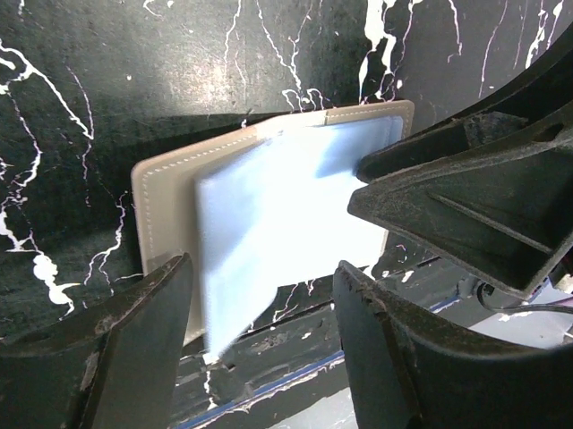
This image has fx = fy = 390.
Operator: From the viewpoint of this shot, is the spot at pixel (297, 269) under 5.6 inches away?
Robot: no
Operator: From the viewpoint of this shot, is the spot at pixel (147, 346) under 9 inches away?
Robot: yes
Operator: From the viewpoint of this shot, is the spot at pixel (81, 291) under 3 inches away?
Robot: no
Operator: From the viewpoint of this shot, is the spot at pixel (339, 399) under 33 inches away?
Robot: yes
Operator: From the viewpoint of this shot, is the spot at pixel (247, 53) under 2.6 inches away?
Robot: no
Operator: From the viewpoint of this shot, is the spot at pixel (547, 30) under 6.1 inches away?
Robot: no
